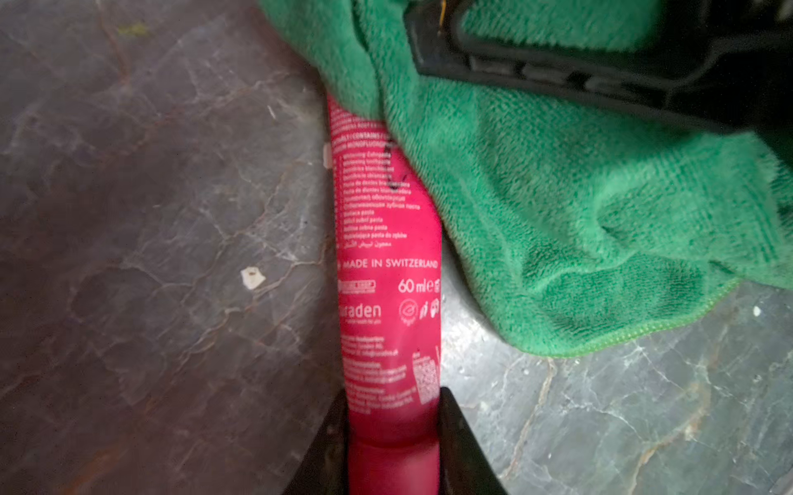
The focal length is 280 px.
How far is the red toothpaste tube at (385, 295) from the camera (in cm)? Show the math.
Actual span: about 3.1 cm
Opposite edges: (339, 298), (440, 293)
Span in pixels = sqrt((440 - 339)^2 + (298 - 293)^2) = 101 px
Distance from the camera = focal length * actual span / span in pixels = 280 * 3.1 / 101 = 8.6 cm
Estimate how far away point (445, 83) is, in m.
0.080
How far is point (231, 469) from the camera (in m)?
0.092
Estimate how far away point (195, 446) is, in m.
0.090
